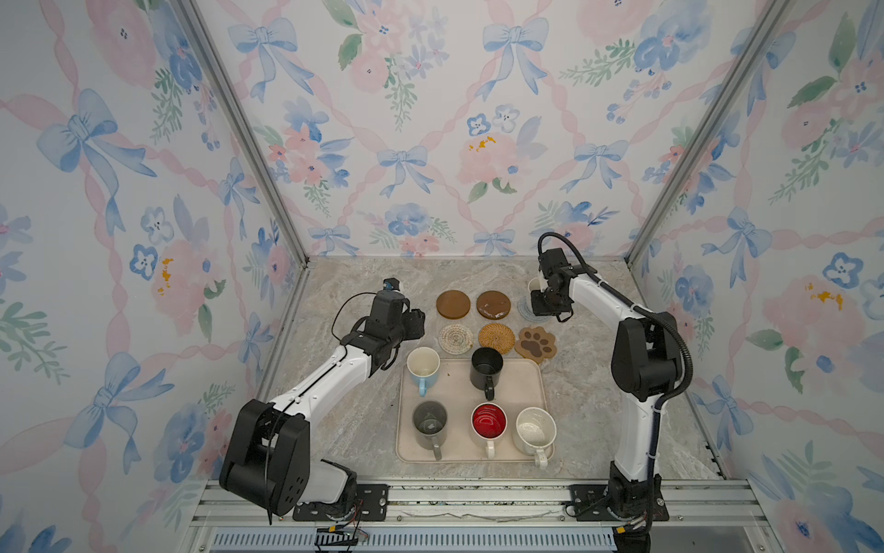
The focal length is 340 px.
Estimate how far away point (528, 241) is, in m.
1.214
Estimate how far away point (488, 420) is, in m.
0.854
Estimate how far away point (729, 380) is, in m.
0.832
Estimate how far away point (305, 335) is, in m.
1.031
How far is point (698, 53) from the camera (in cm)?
77.9
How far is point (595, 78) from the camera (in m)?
0.827
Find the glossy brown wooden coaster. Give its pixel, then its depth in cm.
(492, 305), 109.6 cm
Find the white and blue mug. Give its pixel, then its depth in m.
(423, 363), 0.879 m
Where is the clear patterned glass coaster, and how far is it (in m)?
(456, 338), 1.014 m
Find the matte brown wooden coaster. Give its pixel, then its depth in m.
(452, 303), 1.103 m
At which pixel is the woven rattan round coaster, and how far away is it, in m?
(499, 337), 1.027 m
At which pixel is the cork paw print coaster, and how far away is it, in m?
(534, 344), 1.010 m
